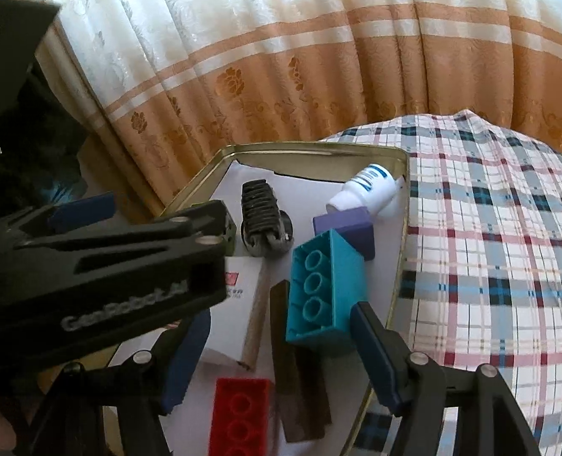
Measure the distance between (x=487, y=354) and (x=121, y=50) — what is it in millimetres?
1006

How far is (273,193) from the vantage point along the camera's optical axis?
0.208 metres

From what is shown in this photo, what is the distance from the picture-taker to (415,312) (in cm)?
15.6

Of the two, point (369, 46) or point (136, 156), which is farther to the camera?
point (136, 156)

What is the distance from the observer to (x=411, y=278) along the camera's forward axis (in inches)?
6.90

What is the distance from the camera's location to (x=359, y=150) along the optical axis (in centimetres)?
22.2

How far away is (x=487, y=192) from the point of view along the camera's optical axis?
0.656 ft

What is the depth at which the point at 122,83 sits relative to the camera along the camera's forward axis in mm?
638

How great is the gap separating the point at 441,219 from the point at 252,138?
0.577m

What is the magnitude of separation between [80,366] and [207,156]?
0.761 metres

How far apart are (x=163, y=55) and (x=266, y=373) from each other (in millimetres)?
741

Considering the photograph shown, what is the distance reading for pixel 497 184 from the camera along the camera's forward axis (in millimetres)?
199

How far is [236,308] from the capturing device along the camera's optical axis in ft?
0.518

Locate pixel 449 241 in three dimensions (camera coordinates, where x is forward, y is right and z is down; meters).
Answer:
(0.183, 0.140, 0.010)

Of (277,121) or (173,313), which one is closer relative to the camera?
(173,313)

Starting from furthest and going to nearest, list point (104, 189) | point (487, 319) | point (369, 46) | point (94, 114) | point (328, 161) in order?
point (104, 189)
point (94, 114)
point (369, 46)
point (328, 161)
point (487, 319)

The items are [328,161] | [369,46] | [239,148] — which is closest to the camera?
[328,161]

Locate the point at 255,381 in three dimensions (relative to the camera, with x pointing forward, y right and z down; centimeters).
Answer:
(12.3, -1.4, 8.3)

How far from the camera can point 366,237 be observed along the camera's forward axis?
6.51 inches

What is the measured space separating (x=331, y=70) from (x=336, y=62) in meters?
0.025

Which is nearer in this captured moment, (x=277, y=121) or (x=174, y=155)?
(x=277, y=121)

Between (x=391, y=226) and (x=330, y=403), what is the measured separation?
13.8 centimetres

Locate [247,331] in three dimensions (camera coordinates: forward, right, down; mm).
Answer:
(146, -20, 62)
